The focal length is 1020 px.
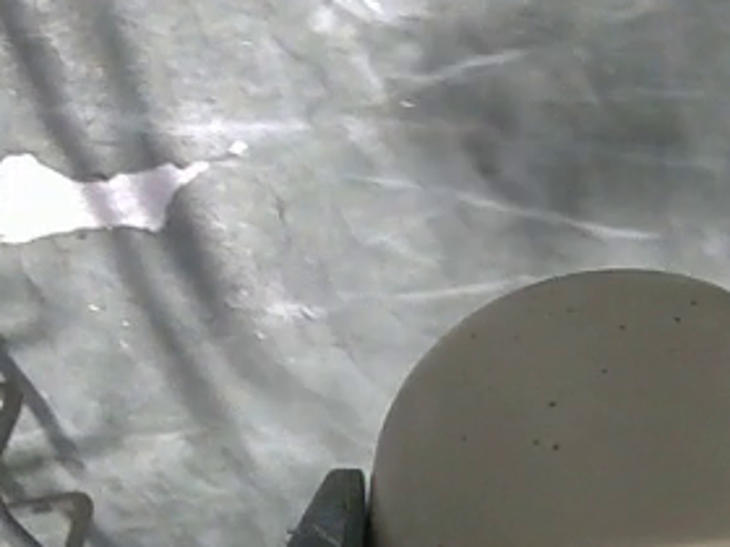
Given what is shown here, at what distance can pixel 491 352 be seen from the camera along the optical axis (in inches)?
4.60

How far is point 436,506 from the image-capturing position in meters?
0.104

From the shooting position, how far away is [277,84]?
16.9 centimetres

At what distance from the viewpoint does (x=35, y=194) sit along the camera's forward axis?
0.592 ft

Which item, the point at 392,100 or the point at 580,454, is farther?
the point at 392,100

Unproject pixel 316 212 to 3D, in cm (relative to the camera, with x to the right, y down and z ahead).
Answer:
(-0.8, -1.0, 18.2)

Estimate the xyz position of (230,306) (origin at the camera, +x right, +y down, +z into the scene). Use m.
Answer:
(-0.025, 0.006, 0.192)

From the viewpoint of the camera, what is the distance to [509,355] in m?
0.115

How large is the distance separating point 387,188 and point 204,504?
0.279 ft

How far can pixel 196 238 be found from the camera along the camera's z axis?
0.185 meters

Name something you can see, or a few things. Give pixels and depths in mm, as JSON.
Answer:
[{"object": "small beige cup", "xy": [673, 449], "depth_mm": 97}]

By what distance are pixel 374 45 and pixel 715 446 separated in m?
0.093

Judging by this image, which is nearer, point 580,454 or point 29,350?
point 580,454

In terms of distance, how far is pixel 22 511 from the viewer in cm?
22.1

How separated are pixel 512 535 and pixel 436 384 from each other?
0.093 feet

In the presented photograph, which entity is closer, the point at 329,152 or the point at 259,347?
the point at 329,152

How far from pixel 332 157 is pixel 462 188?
0.023m

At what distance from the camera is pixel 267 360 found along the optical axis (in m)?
0.199
